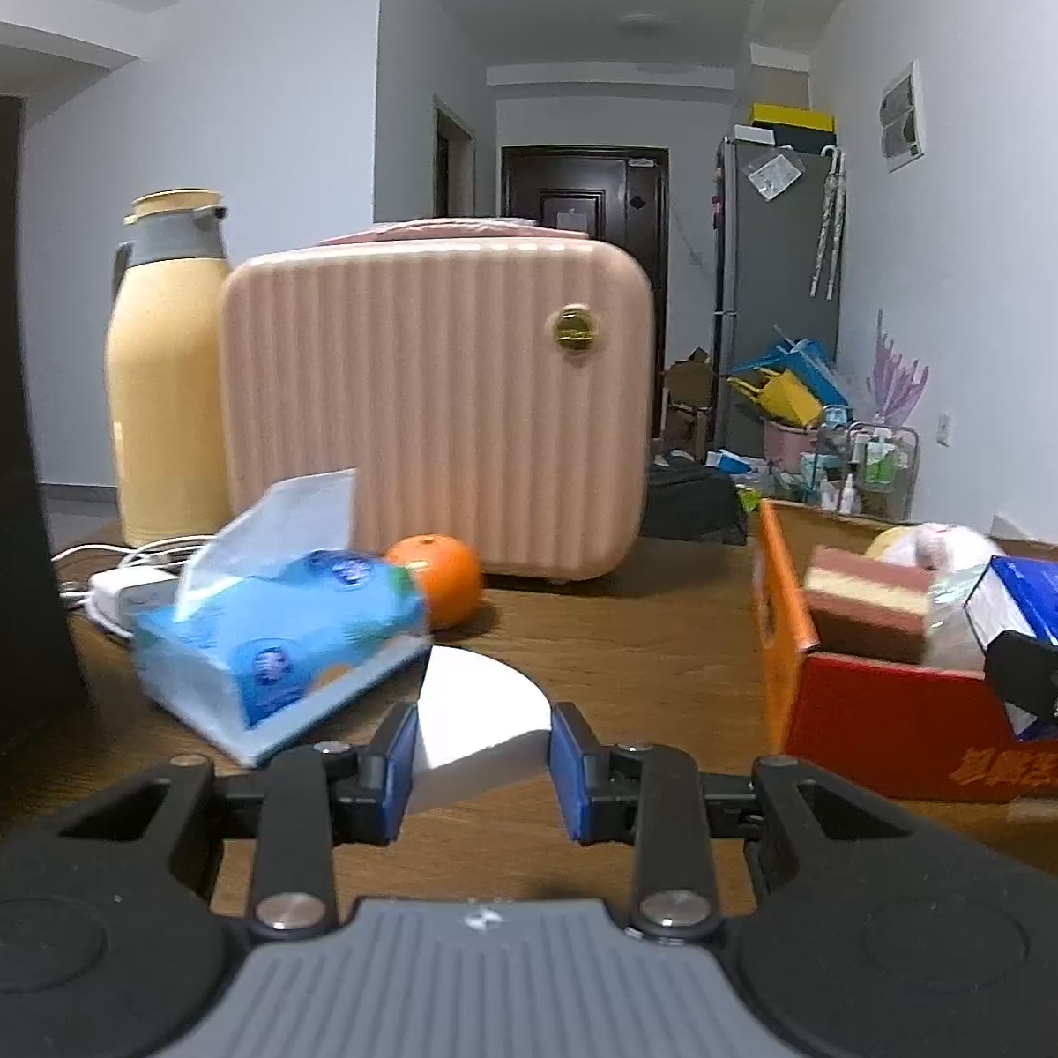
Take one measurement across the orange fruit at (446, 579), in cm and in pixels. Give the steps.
Physical size ≈ 6.2 cm
Endpoints: (417, 535), (472, 619)
Size in pixels = √((472 - 417)² + (619 - 535)²) = 100 px
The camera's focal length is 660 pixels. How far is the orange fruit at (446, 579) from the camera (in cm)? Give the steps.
Depth = focal length × physical size / size in pixels = 660 × 6.2 / 100 = 40.9 cm
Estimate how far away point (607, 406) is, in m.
0.403
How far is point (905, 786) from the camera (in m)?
0.240
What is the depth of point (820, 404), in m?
2.250
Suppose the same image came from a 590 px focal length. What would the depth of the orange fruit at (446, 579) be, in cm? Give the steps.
Depth = focal length × physical size / size in pixels = 590 × 6.2 / 100 = 36.6 cm
